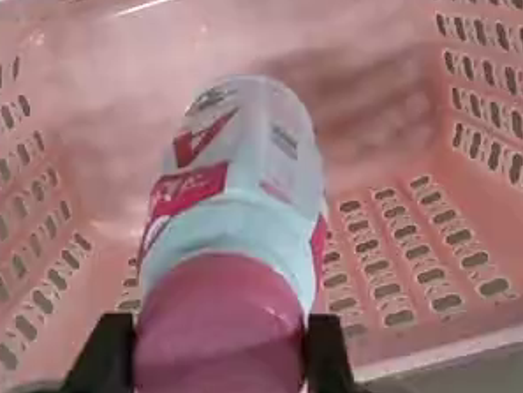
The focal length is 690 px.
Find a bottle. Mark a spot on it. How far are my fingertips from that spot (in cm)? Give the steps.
Where the fingertips would meet: pixel (222, 347), depth ≈ 15.6 cm
Bottle: pixel (233, 238), depth ≈ 16.2 cm
Forward = object depth - fingertip depth = 16.2 - 15.6 = 0.6 cm
Right of the fingertips ≈ 0.2 cm
Down from the fingertips ≈ -2.4 cm
Distance = √(forward² + right² + down²) = √(0.6² + 0.2² + (-2.4)²) = 2.5 cm
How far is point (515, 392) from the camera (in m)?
0.482
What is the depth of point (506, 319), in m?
0.281
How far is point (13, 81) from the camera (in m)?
0.378
